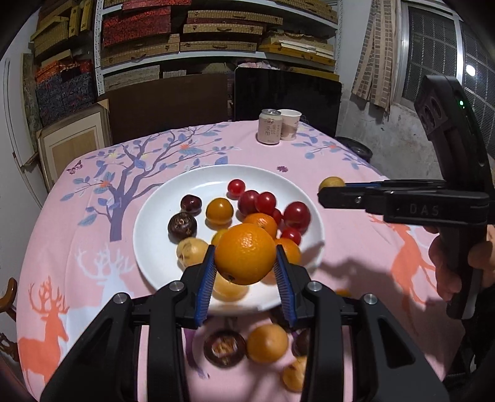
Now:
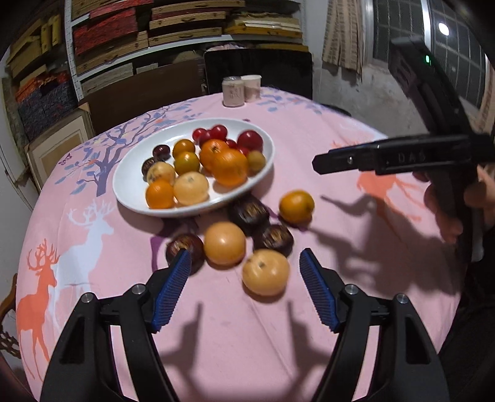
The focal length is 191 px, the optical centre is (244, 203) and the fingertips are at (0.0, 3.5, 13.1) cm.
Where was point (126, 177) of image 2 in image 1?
[149, 233]
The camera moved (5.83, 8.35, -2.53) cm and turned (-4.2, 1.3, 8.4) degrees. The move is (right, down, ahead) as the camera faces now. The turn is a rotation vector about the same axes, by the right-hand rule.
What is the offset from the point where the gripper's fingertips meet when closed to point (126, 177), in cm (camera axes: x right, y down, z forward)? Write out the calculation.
Match in image 1: (149, 233)
Lens distortion: too large to triangulate
Estimated depth ~ 26.1 cm
Right of the camera ~ -18.8 cm
Down from the camera ~ -4.1 cm
Offset = (right, down, depth) - fingertips = (-18.8, -4.1, 26.1) - (0.0, 3.5, 13.1) = (-18.8, -7.6, 13.0) cm
Between the fingers? no
